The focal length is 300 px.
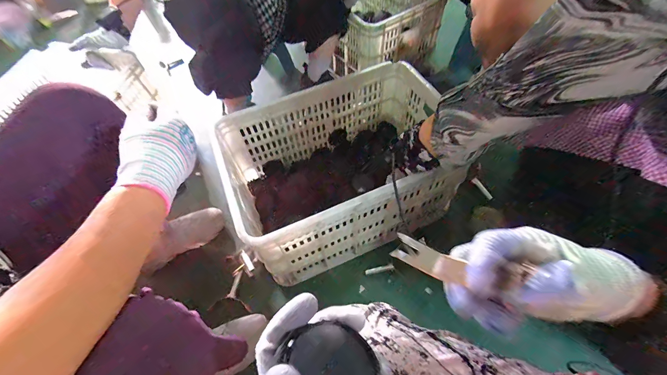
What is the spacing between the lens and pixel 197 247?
808 millimetres

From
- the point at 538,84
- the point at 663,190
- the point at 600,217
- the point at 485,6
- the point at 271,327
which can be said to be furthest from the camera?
the point at 485,6

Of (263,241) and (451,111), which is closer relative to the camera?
(451,111)

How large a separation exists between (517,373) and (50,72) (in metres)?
1.247

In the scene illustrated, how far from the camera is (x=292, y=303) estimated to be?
0.653 feet

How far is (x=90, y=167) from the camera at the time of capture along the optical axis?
51.2 centimetres

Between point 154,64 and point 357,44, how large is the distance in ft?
2.968

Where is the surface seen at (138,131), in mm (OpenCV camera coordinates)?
(-233, -67, 357)

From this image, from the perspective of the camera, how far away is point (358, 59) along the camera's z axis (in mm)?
1043

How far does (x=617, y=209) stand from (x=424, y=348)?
0.423 metres

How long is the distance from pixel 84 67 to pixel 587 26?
115.4 centimetres

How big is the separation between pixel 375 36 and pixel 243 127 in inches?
19.83

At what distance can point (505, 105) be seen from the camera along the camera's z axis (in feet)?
1.302

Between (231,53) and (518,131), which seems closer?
(518,131)

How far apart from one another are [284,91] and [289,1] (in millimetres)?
307

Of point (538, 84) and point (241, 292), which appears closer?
point (538, 84)

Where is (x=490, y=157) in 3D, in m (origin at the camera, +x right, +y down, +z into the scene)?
(0.262, -0.050, 0.498)

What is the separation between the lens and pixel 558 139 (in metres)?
0.419

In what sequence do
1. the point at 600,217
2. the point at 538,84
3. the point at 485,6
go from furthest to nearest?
the point at 485,6, the point at 600,217, the point at 538,84

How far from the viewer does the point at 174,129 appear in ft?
1.243

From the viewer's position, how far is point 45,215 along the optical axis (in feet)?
1.609

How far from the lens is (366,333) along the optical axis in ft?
0.820

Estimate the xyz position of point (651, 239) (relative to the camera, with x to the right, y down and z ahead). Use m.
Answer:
(0.465, 0.076, 0.436)
